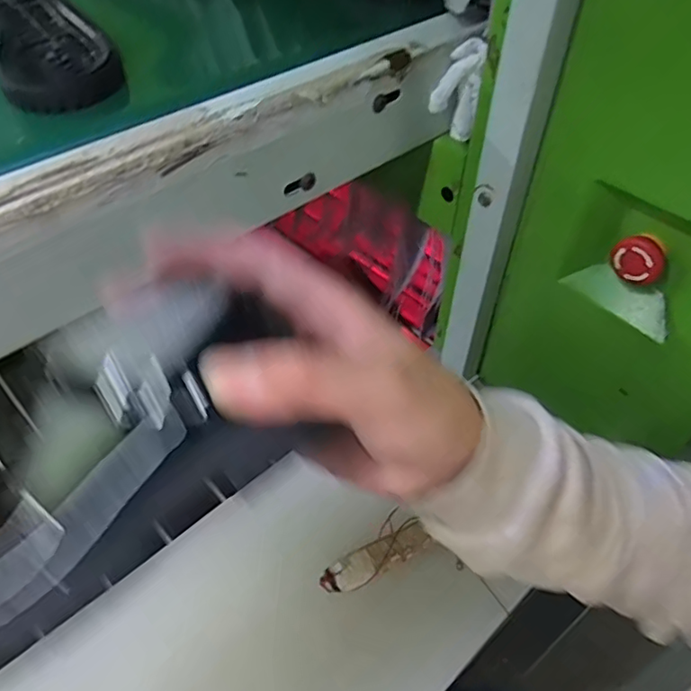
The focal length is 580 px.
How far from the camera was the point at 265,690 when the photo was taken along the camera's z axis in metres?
0.472

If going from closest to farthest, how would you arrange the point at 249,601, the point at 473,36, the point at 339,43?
the point at 473,36
the point at 249,601
the point at 339,43

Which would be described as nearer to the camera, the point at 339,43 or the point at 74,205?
the point at 74,205

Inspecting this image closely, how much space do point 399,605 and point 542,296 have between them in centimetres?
29.1

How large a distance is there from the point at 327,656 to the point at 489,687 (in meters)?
0.232

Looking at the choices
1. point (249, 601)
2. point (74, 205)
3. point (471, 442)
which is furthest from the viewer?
point (249, 601)

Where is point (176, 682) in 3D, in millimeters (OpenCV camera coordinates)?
(-134, 267, 463)

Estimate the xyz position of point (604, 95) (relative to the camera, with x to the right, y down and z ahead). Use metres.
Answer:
(0.235, -0.227, 0.530)

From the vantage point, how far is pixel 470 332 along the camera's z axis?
1.837ft

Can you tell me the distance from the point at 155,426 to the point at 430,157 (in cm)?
38.7

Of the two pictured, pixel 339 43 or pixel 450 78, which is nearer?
pixel 450 78

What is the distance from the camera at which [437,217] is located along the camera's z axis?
554 millimetres

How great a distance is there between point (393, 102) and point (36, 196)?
26.4 centimetres

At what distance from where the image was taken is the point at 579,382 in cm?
52.6

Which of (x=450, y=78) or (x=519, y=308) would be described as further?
(x=519, y=308)

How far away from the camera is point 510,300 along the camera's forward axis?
532 millimetres

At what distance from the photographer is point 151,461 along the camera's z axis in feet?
0.748

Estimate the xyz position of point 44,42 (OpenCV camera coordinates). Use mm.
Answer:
(-225, -227, 437)

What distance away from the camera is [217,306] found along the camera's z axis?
0.854 feet

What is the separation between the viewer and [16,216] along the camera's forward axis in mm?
299

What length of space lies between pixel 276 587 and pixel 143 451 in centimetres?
32.7

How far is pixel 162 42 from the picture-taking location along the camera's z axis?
804 millimetres

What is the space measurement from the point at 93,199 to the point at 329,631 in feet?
1.274
